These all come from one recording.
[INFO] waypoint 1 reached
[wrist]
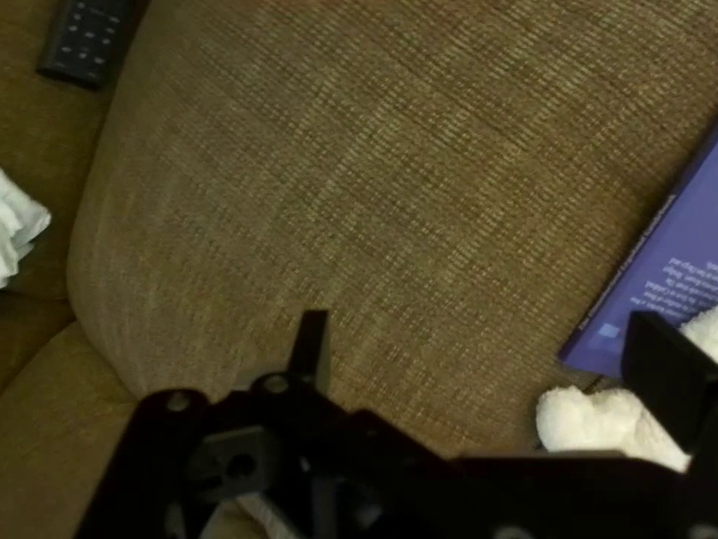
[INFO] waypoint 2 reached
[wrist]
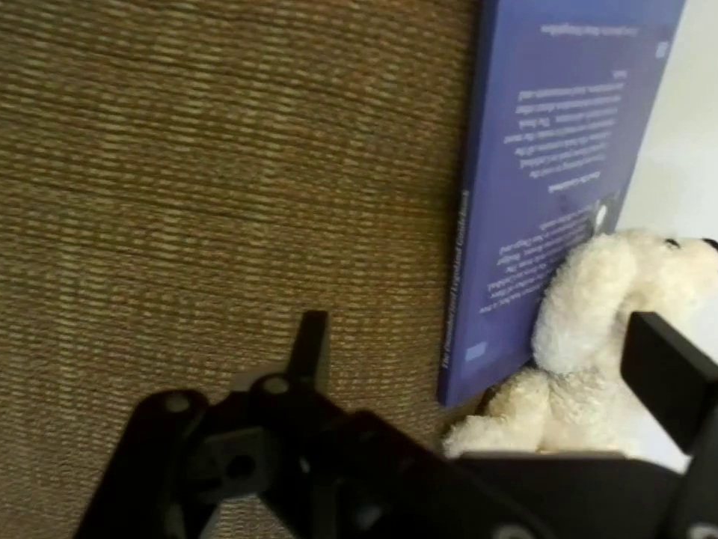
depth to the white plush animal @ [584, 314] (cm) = 26.3
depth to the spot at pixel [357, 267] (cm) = 22.7
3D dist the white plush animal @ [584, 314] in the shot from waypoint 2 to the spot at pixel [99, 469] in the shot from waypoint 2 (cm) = 24.0
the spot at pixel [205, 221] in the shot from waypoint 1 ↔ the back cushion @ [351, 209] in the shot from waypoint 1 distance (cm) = 11.3
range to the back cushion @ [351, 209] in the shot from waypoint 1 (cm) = 32.8
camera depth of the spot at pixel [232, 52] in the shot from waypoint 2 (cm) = 20.7
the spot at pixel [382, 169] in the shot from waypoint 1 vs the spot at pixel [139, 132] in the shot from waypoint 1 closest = spot at pixel [382, 169] in the shot from waypoint 1
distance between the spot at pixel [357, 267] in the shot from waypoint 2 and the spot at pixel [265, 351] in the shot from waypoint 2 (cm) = 5.3
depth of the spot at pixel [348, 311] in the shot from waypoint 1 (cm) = 33.5
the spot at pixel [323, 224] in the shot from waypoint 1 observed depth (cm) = 33.7
